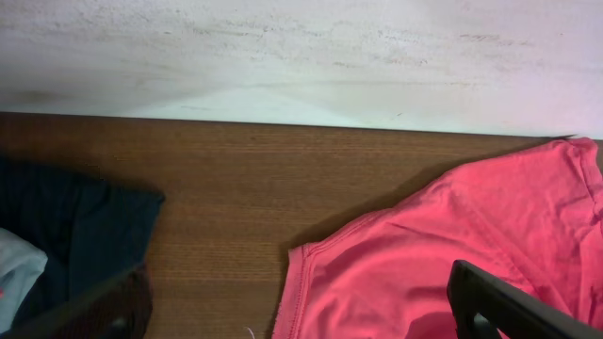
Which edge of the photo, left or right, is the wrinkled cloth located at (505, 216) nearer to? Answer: right
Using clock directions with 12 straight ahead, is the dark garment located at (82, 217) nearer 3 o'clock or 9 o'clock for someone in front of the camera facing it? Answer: 3 o'clock
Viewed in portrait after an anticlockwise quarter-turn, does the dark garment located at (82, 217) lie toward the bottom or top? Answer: bottom
